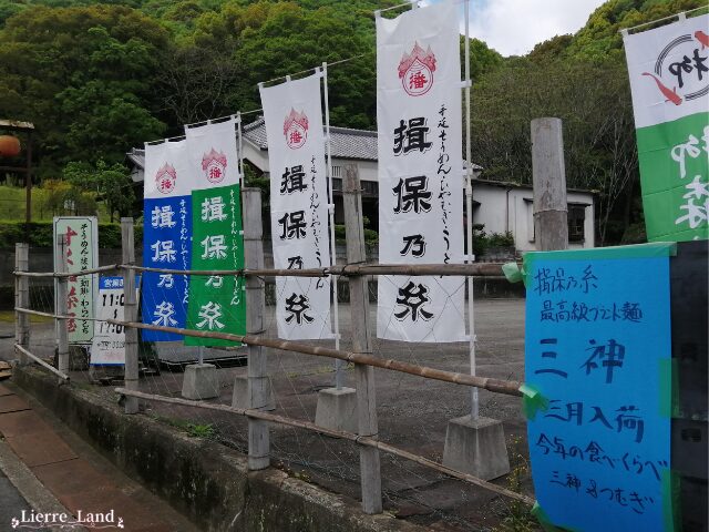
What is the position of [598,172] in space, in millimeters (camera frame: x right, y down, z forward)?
(11514, -4412, 28031)

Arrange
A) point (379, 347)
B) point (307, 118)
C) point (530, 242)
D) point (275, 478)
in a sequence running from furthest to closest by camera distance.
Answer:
1. point (530, 242)
2. point (379, 347)
3. point (307, 118)
4. point (275, 478)

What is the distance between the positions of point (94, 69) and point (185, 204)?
2493cm

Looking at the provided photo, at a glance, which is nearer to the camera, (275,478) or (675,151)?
(275,478)

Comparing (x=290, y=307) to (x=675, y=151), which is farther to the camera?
(x=290, y=307)

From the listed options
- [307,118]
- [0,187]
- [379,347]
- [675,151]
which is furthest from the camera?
[0,187]

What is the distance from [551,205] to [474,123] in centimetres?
2834

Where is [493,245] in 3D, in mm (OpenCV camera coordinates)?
(5925, -873, 25344)

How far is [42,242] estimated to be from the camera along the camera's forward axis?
17547 millimetres

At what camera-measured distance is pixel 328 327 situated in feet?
17.4

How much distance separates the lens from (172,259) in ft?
22.2

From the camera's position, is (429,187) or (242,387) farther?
(242,387)

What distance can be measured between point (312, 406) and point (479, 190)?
72.6 feet

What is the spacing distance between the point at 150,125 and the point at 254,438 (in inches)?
1034

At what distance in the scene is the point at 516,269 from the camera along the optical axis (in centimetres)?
213

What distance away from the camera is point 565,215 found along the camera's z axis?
210cm

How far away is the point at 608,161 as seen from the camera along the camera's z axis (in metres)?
27.6

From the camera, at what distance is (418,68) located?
13.9 feet

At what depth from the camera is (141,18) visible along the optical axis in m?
30.8

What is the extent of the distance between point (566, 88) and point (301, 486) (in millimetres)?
26870

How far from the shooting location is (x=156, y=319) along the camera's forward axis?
21.8 feet

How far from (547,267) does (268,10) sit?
1653 inches

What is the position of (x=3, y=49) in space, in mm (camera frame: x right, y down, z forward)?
(-15882, -9810, 26938)
